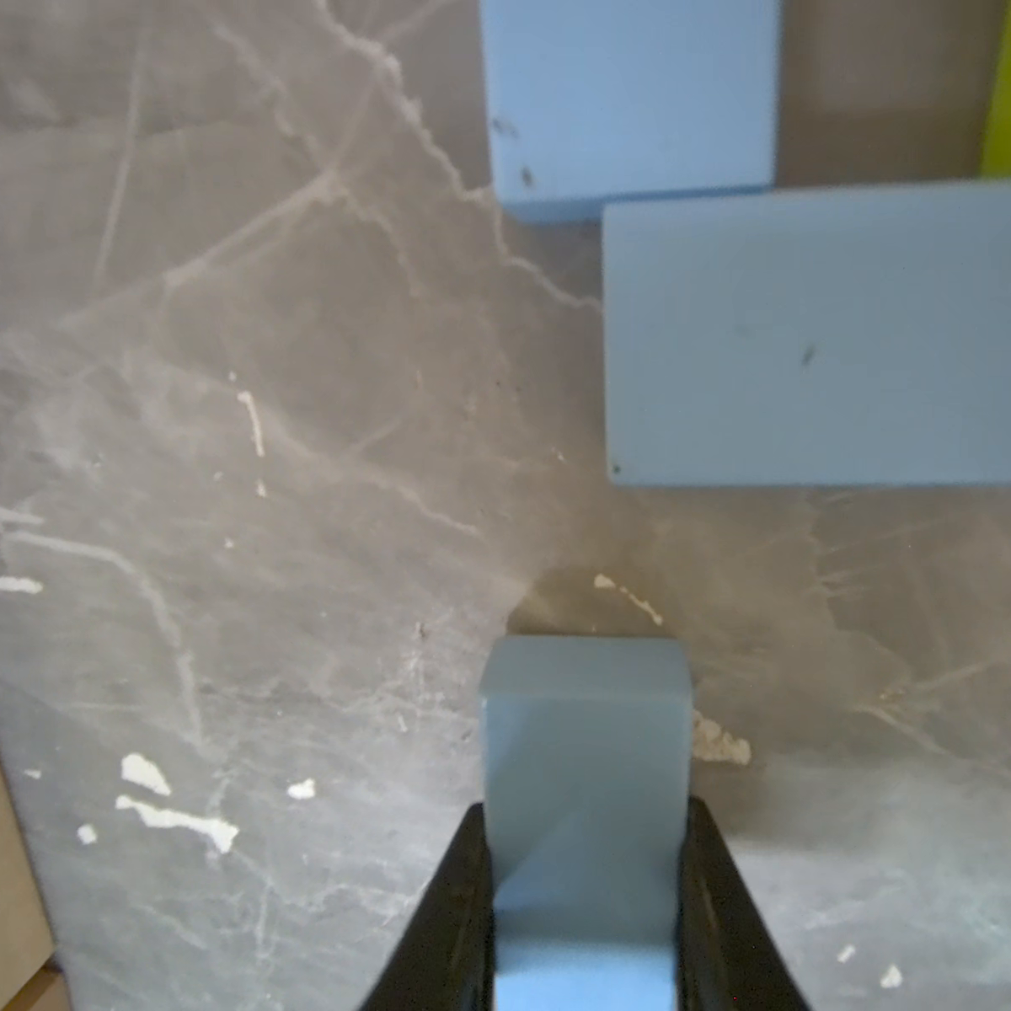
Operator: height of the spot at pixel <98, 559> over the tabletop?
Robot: 0.0 centimeters
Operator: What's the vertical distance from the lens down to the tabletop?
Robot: 7.9 centimeters
